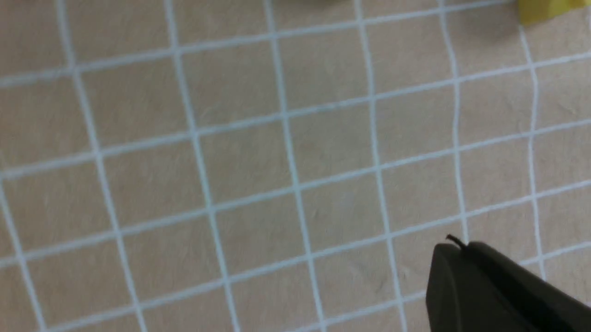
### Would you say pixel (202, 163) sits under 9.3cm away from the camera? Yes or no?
No.

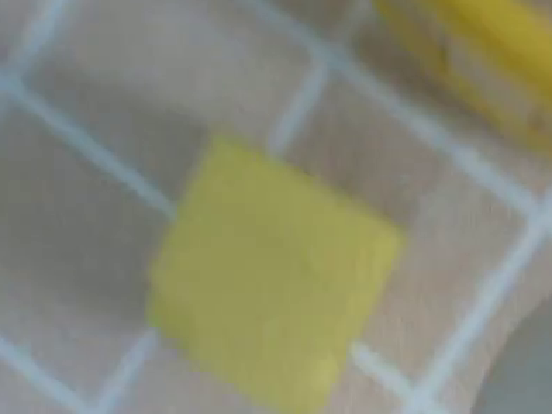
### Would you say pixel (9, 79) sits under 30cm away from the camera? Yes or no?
Yes.

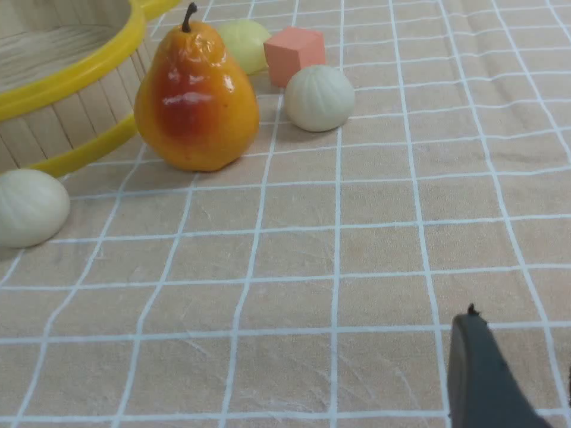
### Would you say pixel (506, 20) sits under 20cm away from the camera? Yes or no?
No.

